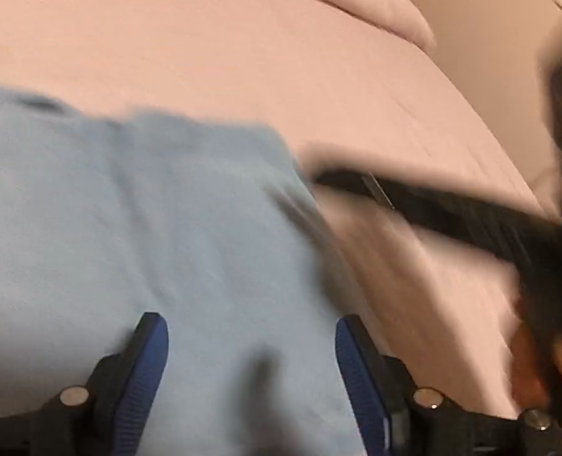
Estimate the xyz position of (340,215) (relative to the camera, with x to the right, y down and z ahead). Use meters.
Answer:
(0.041, -0.009, 0.267)

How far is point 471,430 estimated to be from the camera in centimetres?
6.8

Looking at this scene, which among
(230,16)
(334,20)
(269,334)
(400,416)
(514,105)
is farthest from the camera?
(514,105)

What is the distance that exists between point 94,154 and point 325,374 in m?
0.162

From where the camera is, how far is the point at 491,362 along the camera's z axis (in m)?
0.277

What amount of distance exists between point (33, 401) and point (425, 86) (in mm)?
697

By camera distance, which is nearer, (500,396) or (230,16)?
(500,396)

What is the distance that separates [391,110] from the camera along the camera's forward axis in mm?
459

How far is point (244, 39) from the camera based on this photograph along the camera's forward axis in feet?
1.198

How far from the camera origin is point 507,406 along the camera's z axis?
0.257 meters

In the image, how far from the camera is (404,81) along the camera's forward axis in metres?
0.574

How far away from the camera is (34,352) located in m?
0.116

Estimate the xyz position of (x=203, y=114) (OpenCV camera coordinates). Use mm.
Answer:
(-53, -78, 256)

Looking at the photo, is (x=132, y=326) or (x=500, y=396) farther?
(x=500, y=396)

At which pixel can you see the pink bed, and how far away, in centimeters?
[143, 22], 29.1 centimeters

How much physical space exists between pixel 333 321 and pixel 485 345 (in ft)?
0.562

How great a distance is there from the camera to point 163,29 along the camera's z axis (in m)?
0.301

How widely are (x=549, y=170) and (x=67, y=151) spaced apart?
119.9cm
